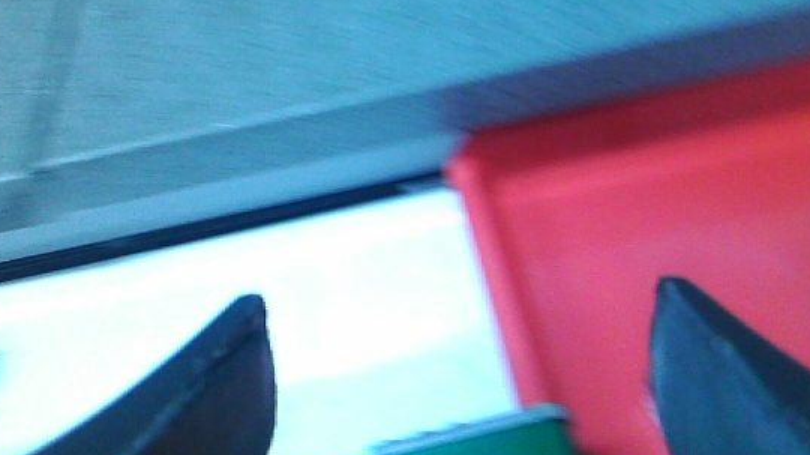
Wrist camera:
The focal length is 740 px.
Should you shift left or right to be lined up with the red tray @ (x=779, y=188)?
right

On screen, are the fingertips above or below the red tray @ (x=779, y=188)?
below

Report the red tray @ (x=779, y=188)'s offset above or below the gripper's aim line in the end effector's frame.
down: 10.2 cm

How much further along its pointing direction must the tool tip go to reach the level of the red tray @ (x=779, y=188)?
roughly 28.9 cm

